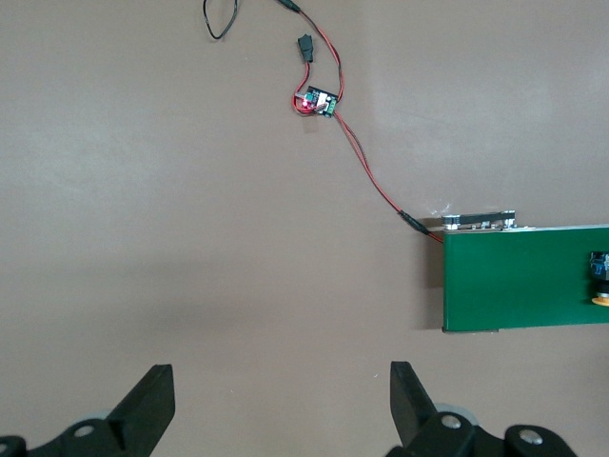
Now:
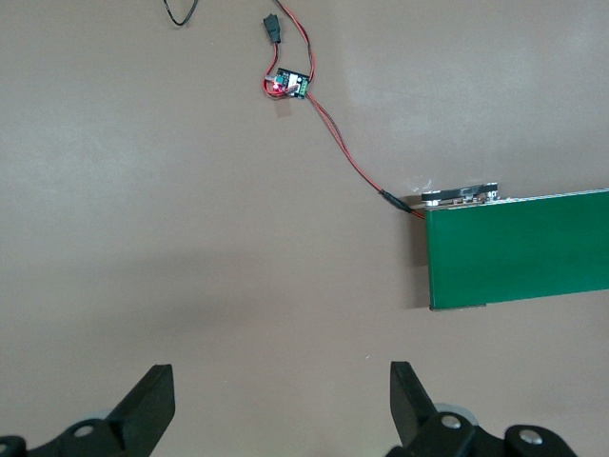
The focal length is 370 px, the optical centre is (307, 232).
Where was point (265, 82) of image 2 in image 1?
[295, 98]
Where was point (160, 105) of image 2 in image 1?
[190, 113]
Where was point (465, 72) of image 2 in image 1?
[489, 103]
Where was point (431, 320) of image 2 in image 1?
[443, 342]
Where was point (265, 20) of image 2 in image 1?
[299, 39]
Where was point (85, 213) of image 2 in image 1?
[106, 214]
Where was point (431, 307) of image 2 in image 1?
[444, 330]
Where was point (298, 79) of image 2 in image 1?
[327, 98]
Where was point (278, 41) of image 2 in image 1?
[310, 60]
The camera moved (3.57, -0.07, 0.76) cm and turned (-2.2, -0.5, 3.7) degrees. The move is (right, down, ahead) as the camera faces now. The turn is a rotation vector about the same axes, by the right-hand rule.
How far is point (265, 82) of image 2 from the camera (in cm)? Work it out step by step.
Match in image 1: (295, 98)
Lens distortion: small
With the camera's turn undone = (295, 98) rotated by (2.2, 0.5, -3.7) degrees = (289, 83)
Disparity in x = 289 − 265 = 24 px
Pixels from centre = 289 − 307 = -18 px
Depth = (focal length × move right − pixels from centre × move ahead) / disparity = (370 × 3.57 − (-18) × 0.76) / 24 = (1320.9 − (-13.68)) / 24 = 1334.58 / 24 = 55.6 cm
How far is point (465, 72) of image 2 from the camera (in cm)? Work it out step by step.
Match in image 1: (489, 103)
Lens distortion: small
With the camera's turn undone = (489, 103) rotated by (2.2, 0.5, -3.7) degrees = (486, 74)
Disparity in x = 486 − 465 = 21 px
Pixels from centre = 486 − 307 = 179 px
Depth = (focal length × move right − pixels from centre × move ahead) / disparity = (370 × 3.57 − 179 × 0.76) / 21 = (1320.9 − 136.04) / 21 = 1184.86 / 21 = 56.4 cm
